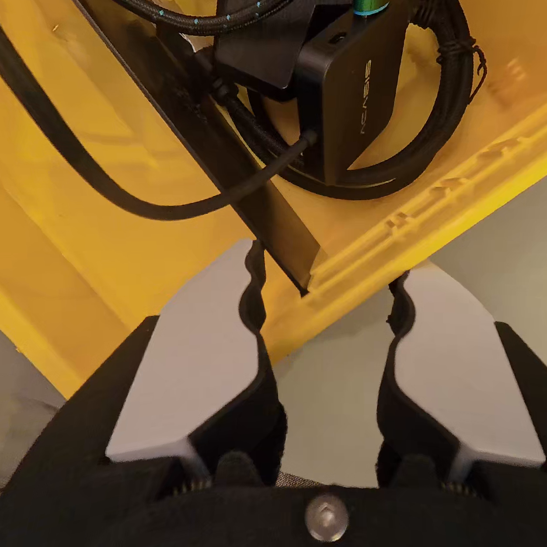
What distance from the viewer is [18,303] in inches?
8.17

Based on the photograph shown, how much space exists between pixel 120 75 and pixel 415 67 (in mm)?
161

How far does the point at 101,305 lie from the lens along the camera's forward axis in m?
0.245

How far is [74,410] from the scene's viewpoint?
0.073 metres

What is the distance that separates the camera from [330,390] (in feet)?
0.750

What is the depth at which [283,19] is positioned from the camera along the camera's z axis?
5.23 inches

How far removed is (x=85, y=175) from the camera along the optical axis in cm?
11.3

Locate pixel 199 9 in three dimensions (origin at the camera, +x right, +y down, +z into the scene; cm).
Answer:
(-3.6, -13.8, 19.3)

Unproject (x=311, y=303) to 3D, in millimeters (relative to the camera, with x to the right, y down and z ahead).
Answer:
(16, 11, 133)

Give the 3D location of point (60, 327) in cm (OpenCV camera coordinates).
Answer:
(-11.4, 3.0, 21.6)

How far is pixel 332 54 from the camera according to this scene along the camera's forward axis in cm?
11.4

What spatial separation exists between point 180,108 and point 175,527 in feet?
0.460

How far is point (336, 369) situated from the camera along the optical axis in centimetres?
22.4

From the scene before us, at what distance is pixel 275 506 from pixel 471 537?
27 millimetres

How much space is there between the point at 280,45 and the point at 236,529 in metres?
0.151

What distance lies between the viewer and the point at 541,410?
0.199 ft

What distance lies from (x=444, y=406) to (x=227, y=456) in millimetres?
41
